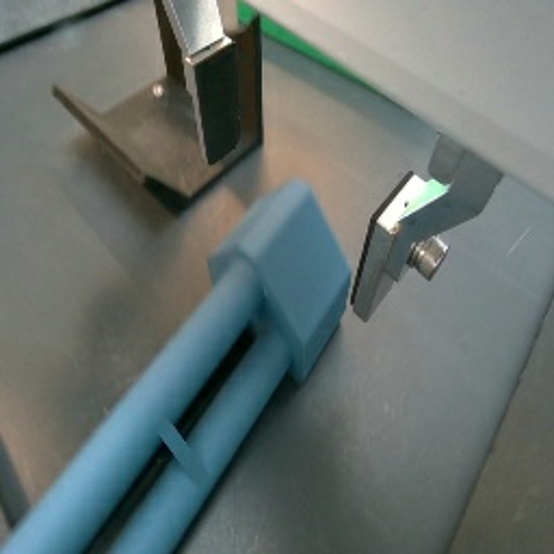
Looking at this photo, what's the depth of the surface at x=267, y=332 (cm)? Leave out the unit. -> 16.3
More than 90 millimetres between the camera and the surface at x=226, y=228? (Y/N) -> Y.
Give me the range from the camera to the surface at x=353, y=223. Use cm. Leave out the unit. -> 23.1
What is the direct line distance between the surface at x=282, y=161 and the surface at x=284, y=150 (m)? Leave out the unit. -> 0.011
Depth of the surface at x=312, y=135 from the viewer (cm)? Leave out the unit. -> 28.0
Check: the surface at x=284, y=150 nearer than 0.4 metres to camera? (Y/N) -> Y.
